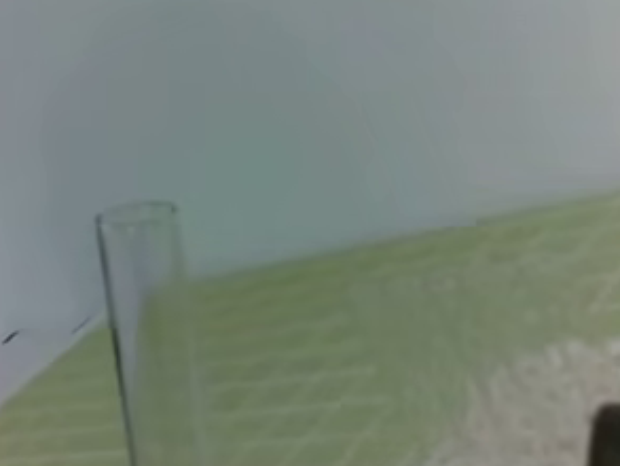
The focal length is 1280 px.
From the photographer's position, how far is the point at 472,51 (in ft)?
3.149

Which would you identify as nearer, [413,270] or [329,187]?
[413,270]

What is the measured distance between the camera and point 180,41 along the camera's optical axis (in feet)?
3.634

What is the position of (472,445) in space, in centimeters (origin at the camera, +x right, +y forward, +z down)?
(6.5, 52.6, 8.5)

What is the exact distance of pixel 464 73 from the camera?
973 millimetres

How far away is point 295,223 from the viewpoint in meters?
1.143

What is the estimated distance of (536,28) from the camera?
36.38 inches

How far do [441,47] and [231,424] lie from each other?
1.069 feet

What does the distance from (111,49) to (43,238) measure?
0.922ft

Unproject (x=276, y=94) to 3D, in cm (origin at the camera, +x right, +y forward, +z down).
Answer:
(-2.8, 108.0, -11.6)

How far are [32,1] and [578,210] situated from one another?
0.547m

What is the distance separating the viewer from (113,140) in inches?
48.04

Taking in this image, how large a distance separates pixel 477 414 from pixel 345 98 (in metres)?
0.527

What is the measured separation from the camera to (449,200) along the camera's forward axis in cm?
103.9

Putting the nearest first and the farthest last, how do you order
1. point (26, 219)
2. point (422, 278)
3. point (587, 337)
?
point (587, 337)
point (422, 278)
point (26, 219)

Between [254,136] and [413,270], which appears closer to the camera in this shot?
[413,270]

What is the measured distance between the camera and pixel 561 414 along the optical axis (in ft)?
1.716

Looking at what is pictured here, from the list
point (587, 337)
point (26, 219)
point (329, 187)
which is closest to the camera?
point (587, 337)

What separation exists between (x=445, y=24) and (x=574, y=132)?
0.121 meters

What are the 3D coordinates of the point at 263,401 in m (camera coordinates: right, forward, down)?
(-0.032, 0.874, 0.114)

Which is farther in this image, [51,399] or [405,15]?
[51,399]

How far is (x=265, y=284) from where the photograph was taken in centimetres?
112.6

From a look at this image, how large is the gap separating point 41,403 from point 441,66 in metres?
0.449
